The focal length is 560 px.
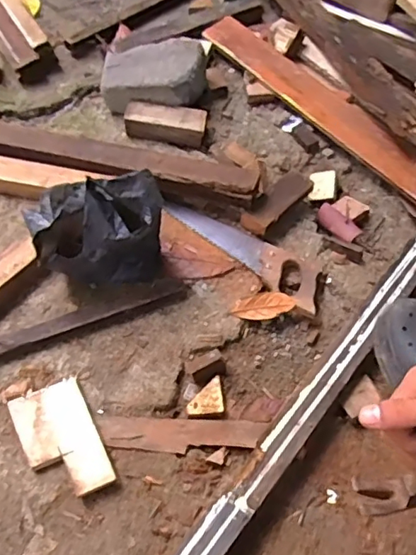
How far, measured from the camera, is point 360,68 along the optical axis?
116.1cm

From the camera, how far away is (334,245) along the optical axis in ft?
3.271

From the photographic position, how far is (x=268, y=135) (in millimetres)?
1189

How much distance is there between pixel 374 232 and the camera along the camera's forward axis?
104.8 cm

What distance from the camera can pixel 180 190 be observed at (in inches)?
40.26

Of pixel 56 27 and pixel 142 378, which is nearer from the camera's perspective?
pixel 142 378

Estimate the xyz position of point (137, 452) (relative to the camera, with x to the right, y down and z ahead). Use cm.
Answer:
(-10.2, 25.4, 78.3)

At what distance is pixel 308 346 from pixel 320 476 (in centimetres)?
22.4

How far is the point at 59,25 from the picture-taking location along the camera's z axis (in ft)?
4.655

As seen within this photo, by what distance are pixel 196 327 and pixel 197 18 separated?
78.4cm

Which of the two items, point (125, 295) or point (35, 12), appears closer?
point (125, 295)

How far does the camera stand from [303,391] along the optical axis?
2.599 ft

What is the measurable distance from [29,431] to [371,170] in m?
0.785

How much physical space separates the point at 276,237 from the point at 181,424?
396 mm

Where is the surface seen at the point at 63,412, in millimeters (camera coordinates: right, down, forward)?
(-210, 199, 803)

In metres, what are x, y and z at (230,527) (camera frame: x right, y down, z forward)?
(0.028, 0.321, 0.675)

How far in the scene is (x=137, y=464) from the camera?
77.3 cm

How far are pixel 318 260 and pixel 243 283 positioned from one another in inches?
5.56

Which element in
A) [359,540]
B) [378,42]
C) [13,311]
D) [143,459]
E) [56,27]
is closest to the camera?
[359,540]

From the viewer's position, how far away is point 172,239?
1020mm

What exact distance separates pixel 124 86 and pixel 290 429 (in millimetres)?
744

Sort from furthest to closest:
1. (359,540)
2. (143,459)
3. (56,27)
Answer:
(56,27) → (143,459) → (359,540)

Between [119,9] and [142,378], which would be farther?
[119,9]
